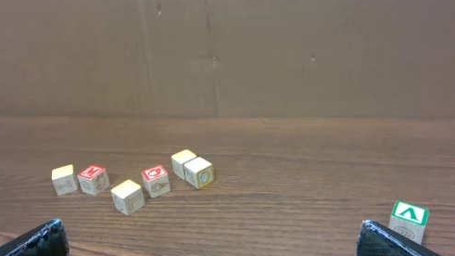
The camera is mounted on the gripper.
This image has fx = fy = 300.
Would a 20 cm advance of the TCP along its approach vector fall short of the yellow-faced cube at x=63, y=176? Yes.
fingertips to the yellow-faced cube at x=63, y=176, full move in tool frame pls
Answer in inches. It's 8.7 in left, 7.2 in down and 11.8 in forward in the gripper's frame.
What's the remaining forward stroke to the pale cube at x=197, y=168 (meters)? 0.291 m along the approach axis.
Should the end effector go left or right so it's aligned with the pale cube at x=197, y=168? Left for the pale cube at x=197, y=168.
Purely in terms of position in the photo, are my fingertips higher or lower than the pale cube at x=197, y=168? In the photo, the fingertips appear lower than the pale cube at x=197, y=168.
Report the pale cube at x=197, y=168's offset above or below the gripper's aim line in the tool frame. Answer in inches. In the gripper's own frame, the vertical correction needed to align with the pale cube at x=197, y=168 is 6.3 in down.
